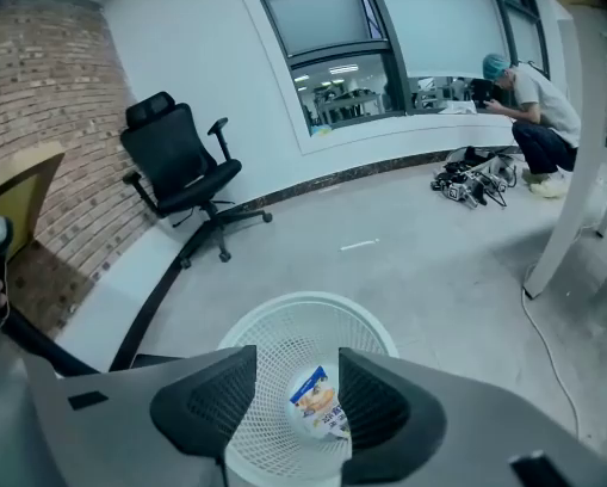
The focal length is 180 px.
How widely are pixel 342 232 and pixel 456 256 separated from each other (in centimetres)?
50.6

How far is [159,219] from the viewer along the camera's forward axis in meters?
1.06

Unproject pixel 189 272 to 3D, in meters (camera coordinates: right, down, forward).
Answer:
(-0.739, 0.179, 1.028)

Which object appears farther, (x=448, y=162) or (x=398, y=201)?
(x=448, y=162)

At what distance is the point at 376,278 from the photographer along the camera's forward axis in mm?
602

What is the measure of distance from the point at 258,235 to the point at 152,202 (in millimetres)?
679

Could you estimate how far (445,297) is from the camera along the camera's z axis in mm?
453

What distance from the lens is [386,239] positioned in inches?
29.52

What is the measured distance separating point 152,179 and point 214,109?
0.66m

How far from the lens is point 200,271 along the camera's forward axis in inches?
39.19

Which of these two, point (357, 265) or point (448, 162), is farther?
point (448, 162)

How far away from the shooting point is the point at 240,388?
8.2cm

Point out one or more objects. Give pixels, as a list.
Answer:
- bag (317,404)
- person (526,97)
- bin (271,319)

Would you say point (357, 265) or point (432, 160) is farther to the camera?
point (432, 160)

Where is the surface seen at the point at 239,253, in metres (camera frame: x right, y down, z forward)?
(-0.380, 0.057, 1.022)

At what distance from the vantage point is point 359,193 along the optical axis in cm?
117.7

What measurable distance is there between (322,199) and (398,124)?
0.88 m

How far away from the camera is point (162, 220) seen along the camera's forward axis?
1.07 meters
